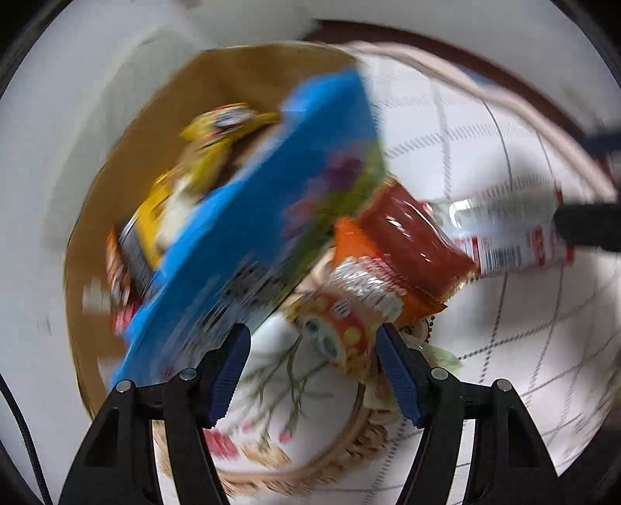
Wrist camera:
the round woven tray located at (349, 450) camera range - 157 millimetres
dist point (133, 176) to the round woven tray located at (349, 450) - 367 millimetres
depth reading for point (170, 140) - 226 millimetres
